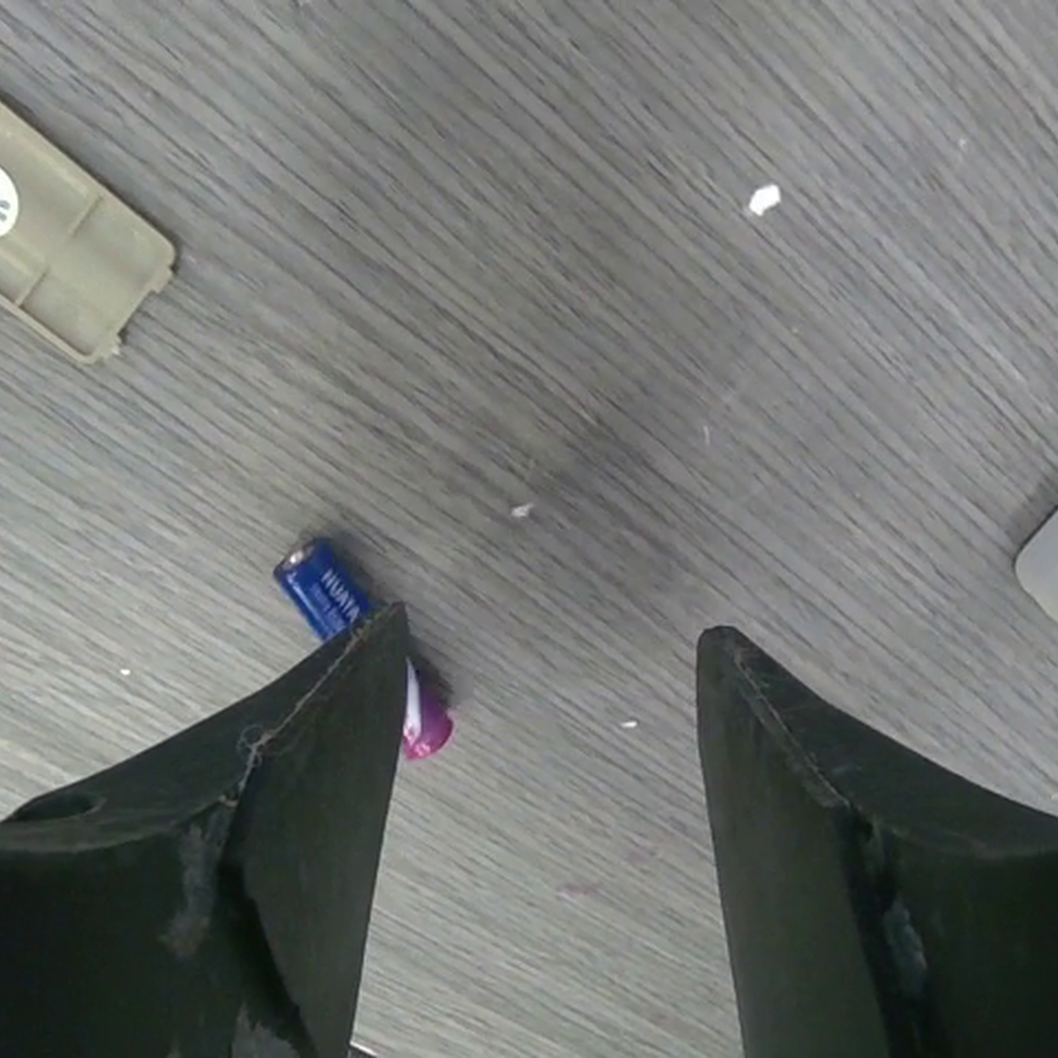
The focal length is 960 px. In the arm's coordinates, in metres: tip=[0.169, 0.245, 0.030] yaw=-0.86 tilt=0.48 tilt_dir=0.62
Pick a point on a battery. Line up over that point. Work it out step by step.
Battery: at (318, 583)
Where the gripper would land: (544, 581)
Gap right in the picture ~ -0.038 m
Gap up in the picture ~ 0.004 m
Picture right, in the arm's axes = (cos(yaw), sin(yaw)) = (cos(-0.86), sin(-0.86)) = (0.652, -0.758)
Picture up, in the arm's axes = (-sin(yaw), cos(yaw)) = (0.758, 0.652)
Move = gap right * picture right + gap up * picture up = -0.038 * (0.652, -0.758) + 0.004 * (0.758, 0.652) = (-0.022, 0.031) m
Target = tip + move = (0.169, 0.245) + (-0.022, 0.031) = (0.147, 0.276) m
Distance to move = sqrt((-0.022)**2 + 0.031**2) = 0.038 m
Lined up to begin with (within 0.02 m)? 0.038 >= 0.02, so no
